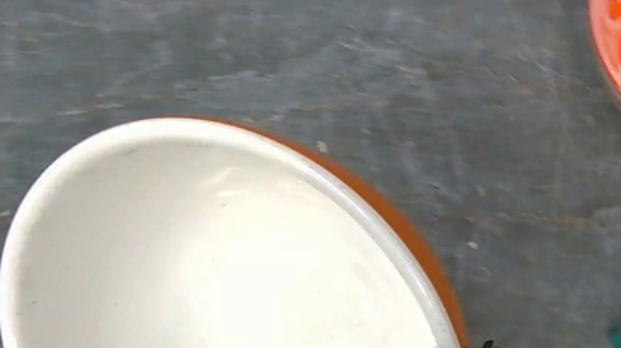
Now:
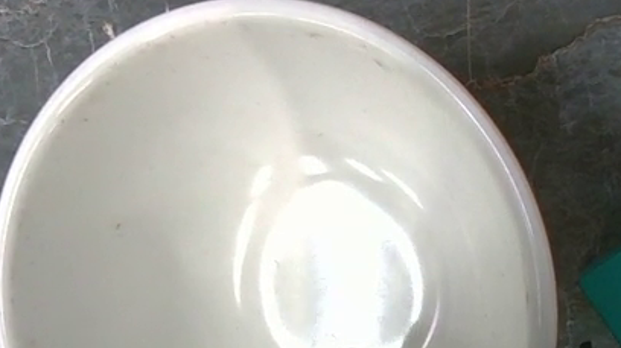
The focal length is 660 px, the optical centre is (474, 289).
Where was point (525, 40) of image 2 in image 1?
[588, 199]
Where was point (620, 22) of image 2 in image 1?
out of view
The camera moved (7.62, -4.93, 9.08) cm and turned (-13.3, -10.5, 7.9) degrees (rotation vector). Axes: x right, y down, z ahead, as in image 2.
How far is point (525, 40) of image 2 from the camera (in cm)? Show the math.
Match in image 1: (588, 199)
Lens distortion: small
Without the rotation = (588, 199) rotated by (13.3, 10.5, -7.9) degrees = (704, 0)
Shift in x = 704 - 525 = 179 px
Pixels from centre = 704 - 474 = 230 px
Depth = (focal length * move right - pixels from centre * move ahead) / shift = (660 * 7.62 - 230 * 9.08) / 179 = (5029.2 - 2088.4) / 179 = 2940.8 / 179 = 16.4 cm
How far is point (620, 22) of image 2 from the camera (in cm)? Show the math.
Match in image 1: out of view, so can't triangulate
Depth ~ 16.0 cm
